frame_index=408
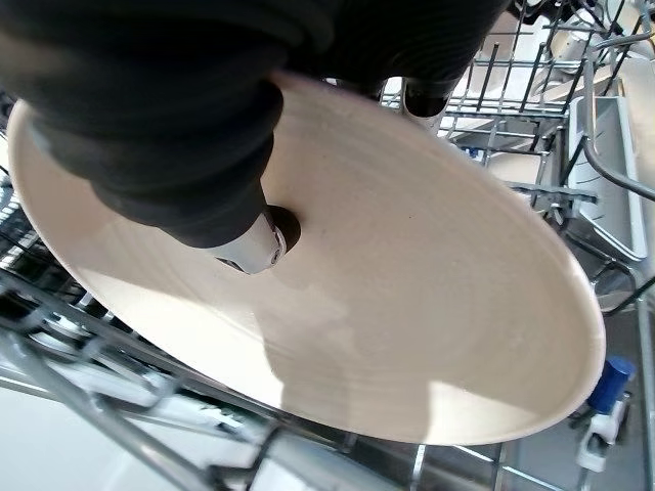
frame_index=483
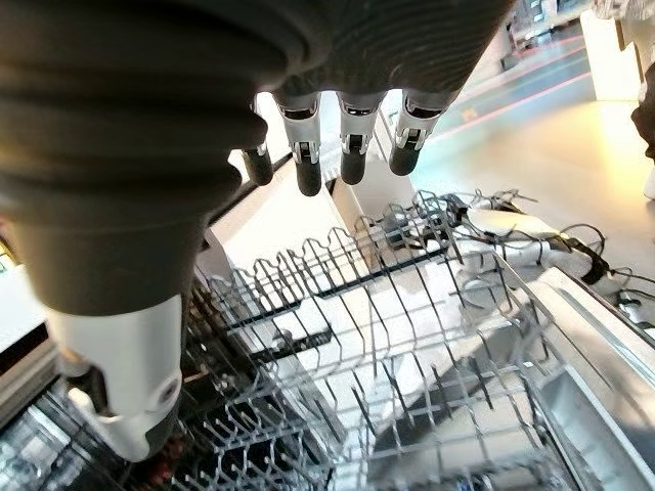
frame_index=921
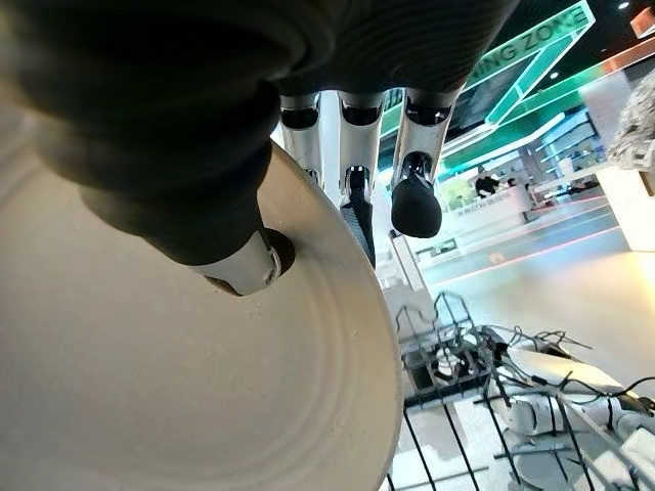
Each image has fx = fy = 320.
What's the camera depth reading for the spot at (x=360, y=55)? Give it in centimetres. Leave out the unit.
7.5
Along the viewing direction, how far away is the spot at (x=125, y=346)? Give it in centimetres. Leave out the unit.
14.3
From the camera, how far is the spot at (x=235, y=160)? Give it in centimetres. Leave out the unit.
6.1
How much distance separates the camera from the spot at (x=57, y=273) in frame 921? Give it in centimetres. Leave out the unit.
13.5
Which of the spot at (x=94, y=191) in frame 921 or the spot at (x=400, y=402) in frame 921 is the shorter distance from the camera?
spot at (x=94, y=191) in frame 921
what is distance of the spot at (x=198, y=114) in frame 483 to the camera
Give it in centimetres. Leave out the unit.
5.4
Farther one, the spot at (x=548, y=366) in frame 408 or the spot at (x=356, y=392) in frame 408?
spot at (x=356, y=392) in frame 408
